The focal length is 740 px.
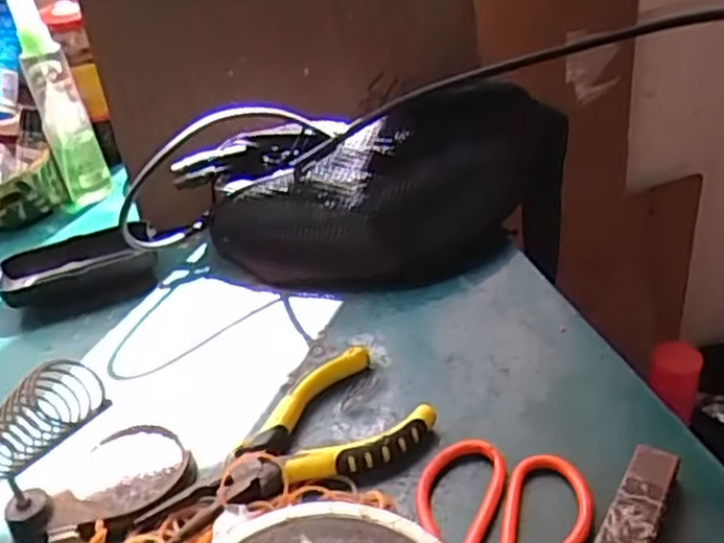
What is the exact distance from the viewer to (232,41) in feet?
1.77

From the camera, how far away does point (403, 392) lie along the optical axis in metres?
0.42

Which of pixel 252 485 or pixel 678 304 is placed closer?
pixel 252 485

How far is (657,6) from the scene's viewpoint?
30.70 inches

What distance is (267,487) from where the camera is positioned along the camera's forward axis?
36.4 centimetres

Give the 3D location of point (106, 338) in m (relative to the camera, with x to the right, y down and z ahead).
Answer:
(-0.168, 0.044, 0.484)

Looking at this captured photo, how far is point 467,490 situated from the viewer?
36.4 cm

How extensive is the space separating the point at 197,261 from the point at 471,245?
0.667 feet

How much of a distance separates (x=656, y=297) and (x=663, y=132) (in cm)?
26.4

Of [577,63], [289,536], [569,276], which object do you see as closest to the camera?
[289,536]

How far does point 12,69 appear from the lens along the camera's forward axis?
627 mm

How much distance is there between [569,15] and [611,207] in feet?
0.92

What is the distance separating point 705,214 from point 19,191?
2.898 ft

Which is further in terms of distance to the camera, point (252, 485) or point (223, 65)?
point (223, 65)

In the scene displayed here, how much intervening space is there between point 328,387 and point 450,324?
0.09 metres

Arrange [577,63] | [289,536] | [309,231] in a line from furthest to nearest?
[577,63] → [309,231] → [289,536]

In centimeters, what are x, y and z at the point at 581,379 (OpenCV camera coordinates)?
(12.4, 6.1, 41.2)

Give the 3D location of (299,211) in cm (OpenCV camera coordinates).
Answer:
(-4.3, -4.1, 50.4)

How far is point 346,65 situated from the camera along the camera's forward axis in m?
0.57

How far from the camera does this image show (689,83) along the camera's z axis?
928 millimetres

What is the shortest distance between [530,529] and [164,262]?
1.062ft

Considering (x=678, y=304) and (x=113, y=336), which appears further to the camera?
(x=678, y=304)

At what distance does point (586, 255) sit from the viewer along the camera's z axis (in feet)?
3.31
